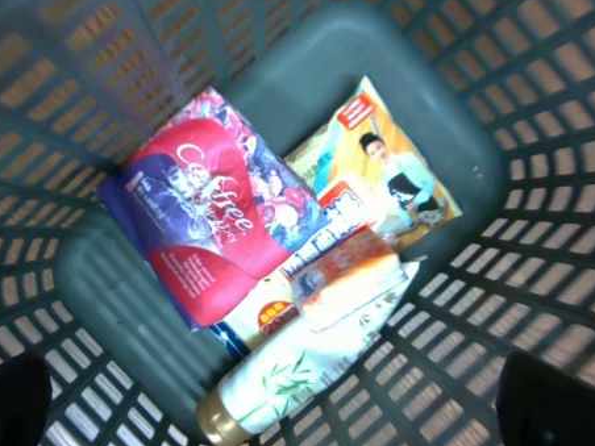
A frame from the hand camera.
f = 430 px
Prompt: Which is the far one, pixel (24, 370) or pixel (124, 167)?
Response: pixel (124, 167)

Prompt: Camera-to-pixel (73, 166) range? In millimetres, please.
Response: around 255mm

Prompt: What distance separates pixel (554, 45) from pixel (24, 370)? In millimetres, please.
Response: around 312mm

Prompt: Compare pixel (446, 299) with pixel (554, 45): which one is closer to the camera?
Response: pixel (554, 45)

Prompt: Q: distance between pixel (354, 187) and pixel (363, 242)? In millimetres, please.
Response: around 44mm

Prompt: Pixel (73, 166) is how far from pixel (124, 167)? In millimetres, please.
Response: around 48mm

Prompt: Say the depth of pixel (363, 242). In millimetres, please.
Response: around 311mm

